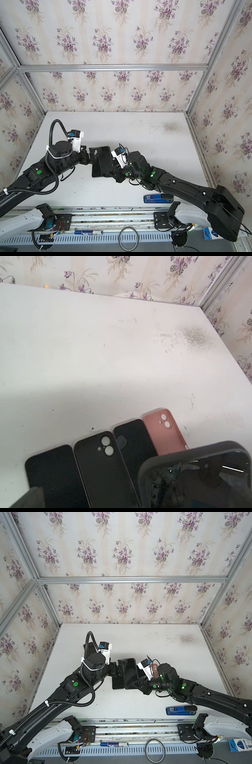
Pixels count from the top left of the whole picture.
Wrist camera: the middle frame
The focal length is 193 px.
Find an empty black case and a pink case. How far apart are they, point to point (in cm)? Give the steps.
Empty black case: pixel (105, 486), depth ~ 32.2 cm
Pink case: pixel (164, 432), depth ~ 42.4 cm
Gap in the image plane ~ 12.9 cm
Depth gap = 42.4 - 32.2 = 10.2 cm
Total distance = sqrt(gap in the image plane**2 + depth gap**2) = sqrt(12.9**2 + 10.2**2) = 16.4 cm
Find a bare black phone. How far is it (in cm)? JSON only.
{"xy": [61, 500], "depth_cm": 28.8}
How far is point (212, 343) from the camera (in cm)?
70.0
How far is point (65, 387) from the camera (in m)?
0.388
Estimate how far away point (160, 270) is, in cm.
65.7
